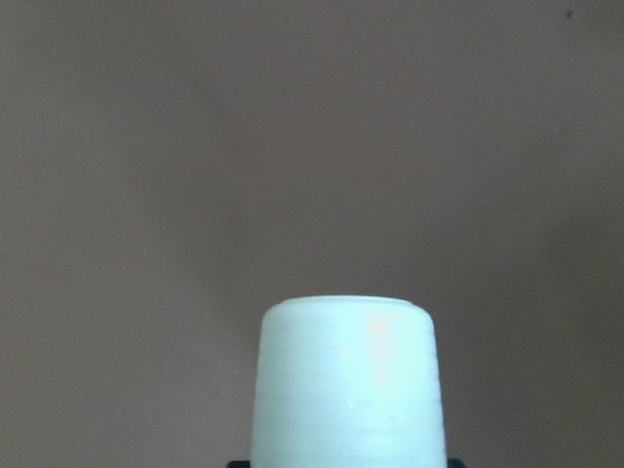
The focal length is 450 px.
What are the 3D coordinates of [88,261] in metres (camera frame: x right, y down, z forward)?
(-0.154, 0.017, 0.312)

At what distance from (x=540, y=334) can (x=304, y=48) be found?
0.246 metres

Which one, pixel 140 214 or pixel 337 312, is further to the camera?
pixel 140 214

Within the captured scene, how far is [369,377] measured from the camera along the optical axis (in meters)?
0.106

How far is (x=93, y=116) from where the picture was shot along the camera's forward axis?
315 millimetres

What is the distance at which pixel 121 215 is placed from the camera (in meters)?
0.311

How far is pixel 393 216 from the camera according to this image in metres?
0.304

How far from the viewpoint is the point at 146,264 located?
0.309m

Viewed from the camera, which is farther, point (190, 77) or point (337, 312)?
point (190, 77)

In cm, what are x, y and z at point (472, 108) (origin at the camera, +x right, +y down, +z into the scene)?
(10.7, -8.6, 30.4)

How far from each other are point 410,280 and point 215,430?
164 millimetres

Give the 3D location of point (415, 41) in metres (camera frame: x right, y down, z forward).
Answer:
(0.070, -0.132, 0.305)

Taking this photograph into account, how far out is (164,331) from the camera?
307 millimetres

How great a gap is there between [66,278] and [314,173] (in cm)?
18.5

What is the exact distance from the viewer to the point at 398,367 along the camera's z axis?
0.109 metres

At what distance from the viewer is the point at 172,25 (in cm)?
31.2

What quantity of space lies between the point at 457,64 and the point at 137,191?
0.233m

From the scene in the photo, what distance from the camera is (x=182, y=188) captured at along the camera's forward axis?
12.19 inches

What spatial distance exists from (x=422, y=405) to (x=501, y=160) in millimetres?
235

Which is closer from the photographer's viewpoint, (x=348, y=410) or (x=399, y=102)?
(x=348, y=410)

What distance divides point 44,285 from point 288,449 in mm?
276
